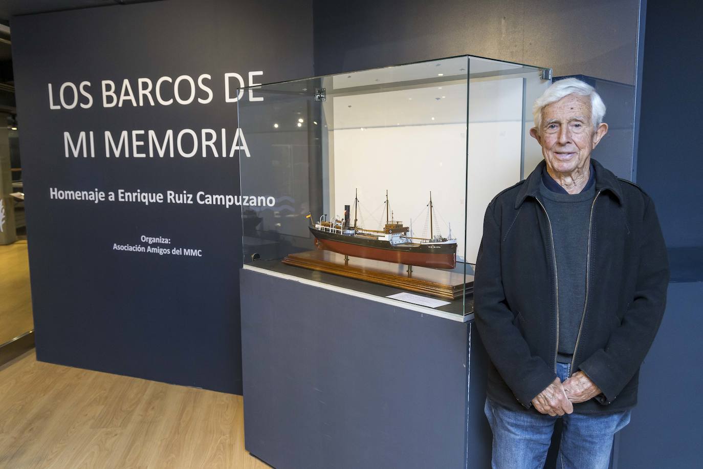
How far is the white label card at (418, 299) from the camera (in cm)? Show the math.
Edges: (387, 297), (450, 303)
Actual size ~ 22.3 cm
Size in pixels = sqrt((450 - 387)**2 + (303 - 297)**2) = 63 px
Focal length ~ 560 px
Distance = focal length * actual size / size in pixels = 560 * 22.3 / 63 = 198.2 cm
